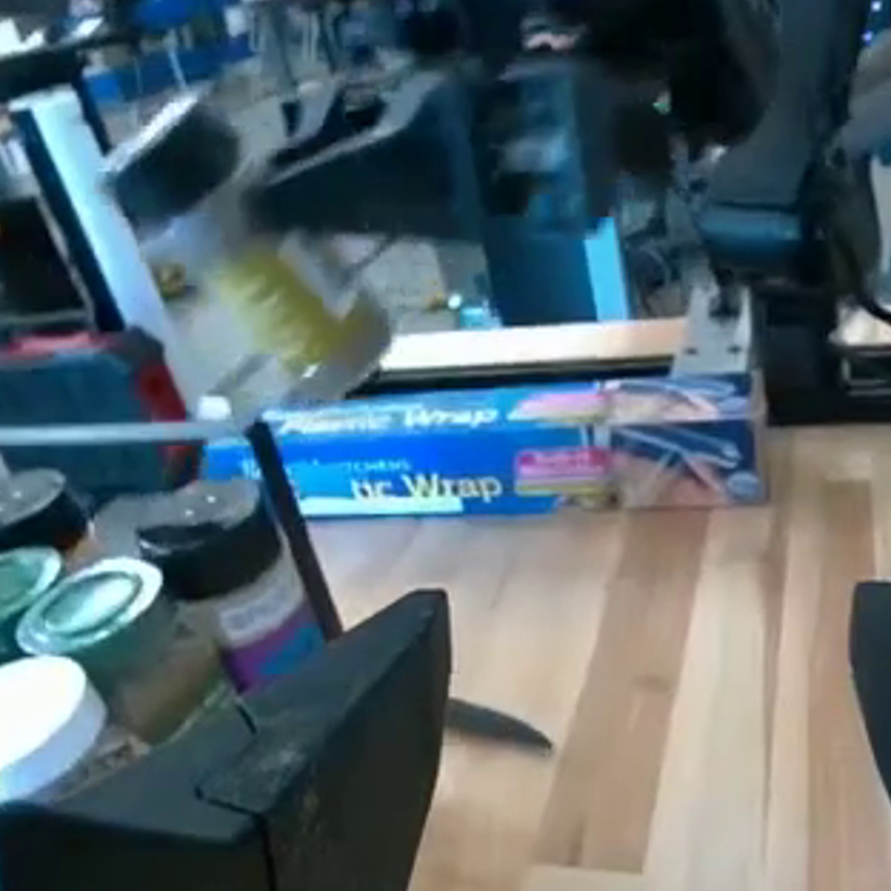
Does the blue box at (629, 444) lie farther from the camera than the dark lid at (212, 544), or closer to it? Farther
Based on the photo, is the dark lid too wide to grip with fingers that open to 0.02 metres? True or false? True
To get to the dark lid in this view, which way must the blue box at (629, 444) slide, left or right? Left
